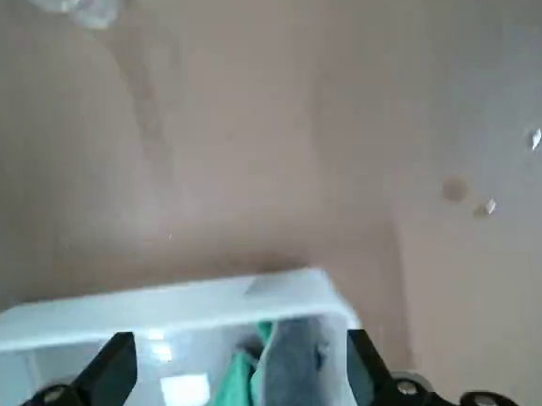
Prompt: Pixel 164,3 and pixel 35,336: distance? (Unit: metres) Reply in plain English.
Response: Going straight from pixel 164,3 to pixel 35,336 covers 0.270 metres.

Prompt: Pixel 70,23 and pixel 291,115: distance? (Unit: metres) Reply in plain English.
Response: Going straight from pixel 70,23 to pixel 291,115 covers 0.194 metres.

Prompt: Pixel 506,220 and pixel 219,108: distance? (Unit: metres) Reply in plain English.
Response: Going straight from pixel 506,220 to pixel 219,108 covers 0.261 metres.

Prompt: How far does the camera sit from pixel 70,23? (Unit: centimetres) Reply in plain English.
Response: Measured from the camera, pixel 70,23 is 29.0 centimetres away.

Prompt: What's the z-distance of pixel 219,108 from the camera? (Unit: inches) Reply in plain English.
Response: From the lens, pixel 219,108 is about 11.8 inches away.

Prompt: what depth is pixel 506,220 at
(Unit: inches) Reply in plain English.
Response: Pixel 506,220 has a depth from the camera of 12.2 inches.

